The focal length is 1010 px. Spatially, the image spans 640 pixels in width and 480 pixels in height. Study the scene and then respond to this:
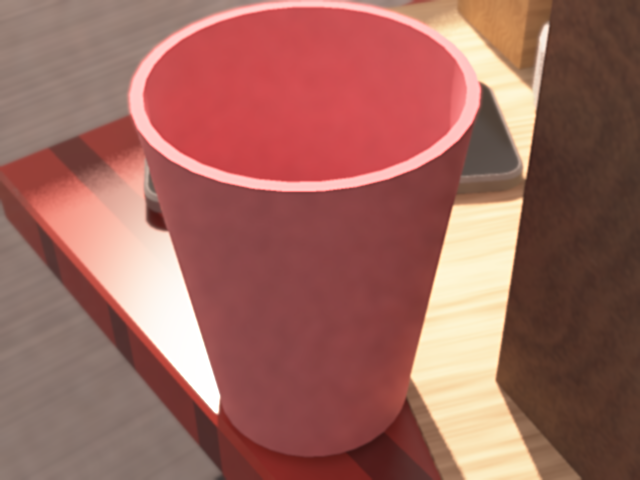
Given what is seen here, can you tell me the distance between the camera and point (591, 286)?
0.248m

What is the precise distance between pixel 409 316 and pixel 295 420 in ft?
0.147

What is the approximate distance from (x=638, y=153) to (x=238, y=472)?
156mm

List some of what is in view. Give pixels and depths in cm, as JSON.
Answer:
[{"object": "cup", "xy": [307, 254], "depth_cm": 22.5}]

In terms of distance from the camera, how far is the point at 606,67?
217mm

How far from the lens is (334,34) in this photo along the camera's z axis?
0.274m

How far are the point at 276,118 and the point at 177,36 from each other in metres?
0.042

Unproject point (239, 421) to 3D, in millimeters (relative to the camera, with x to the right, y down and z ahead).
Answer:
(-23, 52, 291)

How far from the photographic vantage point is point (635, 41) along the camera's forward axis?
0.206 m

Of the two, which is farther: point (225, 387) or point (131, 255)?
point (131, 255)

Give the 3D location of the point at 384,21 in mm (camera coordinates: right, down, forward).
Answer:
(17, -58, 266)

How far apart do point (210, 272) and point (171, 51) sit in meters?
0.059

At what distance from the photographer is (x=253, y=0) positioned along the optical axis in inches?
29.58

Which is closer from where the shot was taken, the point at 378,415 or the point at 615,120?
the point at 615,120

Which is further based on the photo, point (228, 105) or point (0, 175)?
point (0, 175)

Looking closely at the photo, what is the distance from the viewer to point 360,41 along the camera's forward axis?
0.273 m

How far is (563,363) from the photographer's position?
0.889 ft

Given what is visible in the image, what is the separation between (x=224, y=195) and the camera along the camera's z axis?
0.216 metres
